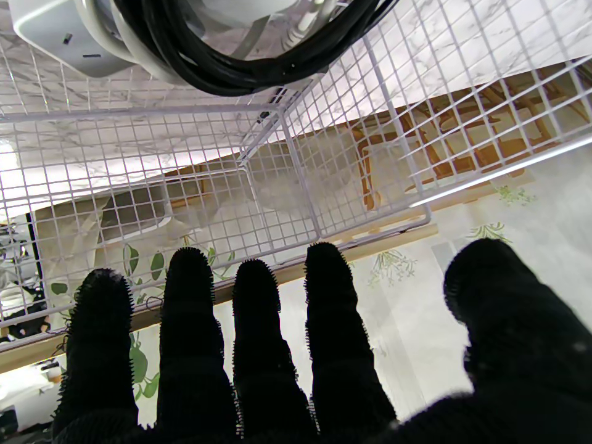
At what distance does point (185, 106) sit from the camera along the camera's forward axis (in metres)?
0.323

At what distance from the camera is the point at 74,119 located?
26.4cm

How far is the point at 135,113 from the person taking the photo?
29.9 centimetres

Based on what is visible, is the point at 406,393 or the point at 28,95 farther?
the point at 406,393

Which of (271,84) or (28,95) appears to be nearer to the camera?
(271,84)

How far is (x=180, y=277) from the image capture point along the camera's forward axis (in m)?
0.106

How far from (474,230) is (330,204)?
29.2cm

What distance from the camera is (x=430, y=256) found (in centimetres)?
69.0

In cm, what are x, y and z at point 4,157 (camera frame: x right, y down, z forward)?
(-28.6, -6.3, 30.9)

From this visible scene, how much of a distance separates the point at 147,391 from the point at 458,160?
0.802 meters

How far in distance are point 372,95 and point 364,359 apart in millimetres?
407

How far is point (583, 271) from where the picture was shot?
69.0cm

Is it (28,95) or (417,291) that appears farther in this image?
(417,291)

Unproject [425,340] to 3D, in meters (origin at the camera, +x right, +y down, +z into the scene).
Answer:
(0.240, 0.221, 0.645)

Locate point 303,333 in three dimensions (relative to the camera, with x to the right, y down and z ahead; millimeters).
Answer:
(12, 214, 649)

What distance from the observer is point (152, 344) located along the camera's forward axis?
65.4 centimetres

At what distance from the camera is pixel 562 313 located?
0.065 m

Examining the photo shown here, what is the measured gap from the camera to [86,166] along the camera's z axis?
35.6 cm

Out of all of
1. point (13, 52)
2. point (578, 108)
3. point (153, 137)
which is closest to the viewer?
point (13, 52)

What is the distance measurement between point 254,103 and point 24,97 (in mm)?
206

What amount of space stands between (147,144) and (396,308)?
1.727ft

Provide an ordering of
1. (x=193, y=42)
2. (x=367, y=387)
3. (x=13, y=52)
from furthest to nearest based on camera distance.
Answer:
1. (x=13, y=52)
2. (x=193, y=42)
3. (x=367, y=387)

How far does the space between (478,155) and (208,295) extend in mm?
803
